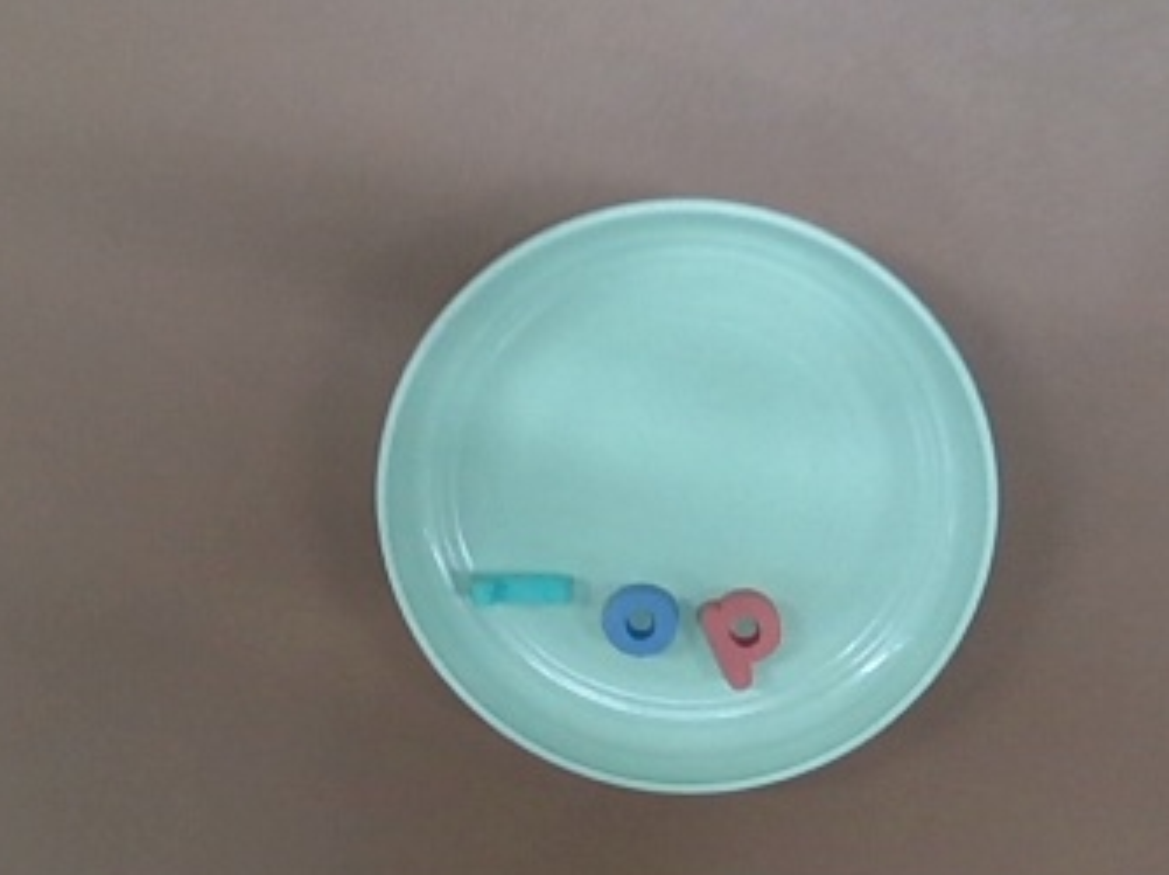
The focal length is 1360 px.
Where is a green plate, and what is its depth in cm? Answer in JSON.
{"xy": [684, 397], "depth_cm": 44.6}
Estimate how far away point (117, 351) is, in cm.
45.5
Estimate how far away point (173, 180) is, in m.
0.44
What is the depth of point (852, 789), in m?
0.48
